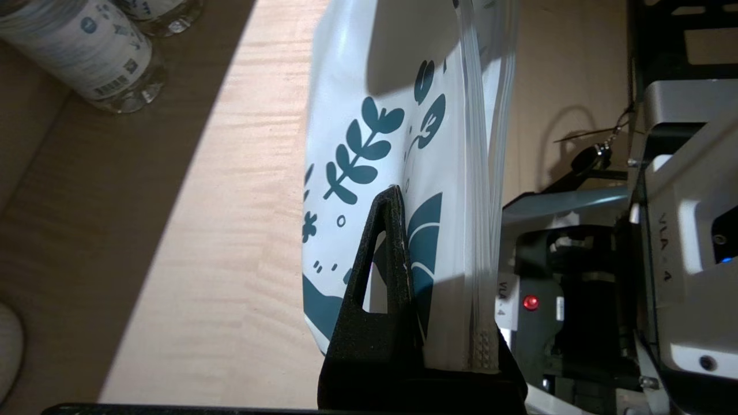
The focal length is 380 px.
* **depth at pixel (x=213, y=208):** 26.2 centimetres.
* **d_depth(pixel (x=607, y=29), pixel (x=574, y=398)):** 51.8 centimetres.
* **depth of pixel (x=599, y=384):** 67.1 centimetres.
* **3D dist pixel (x=229, y=332) to pixel (x=173, y=124):** 17.6 centimetres.
* **pixel (x=173, y=124) distance from viewpoint:** 29.8 centimetres.
* **depth at pixel (x=229, y=332):** 22.8 centimetres.
* **viewer distance to pixel (x=146, y=236):** 26.3 centimetres.
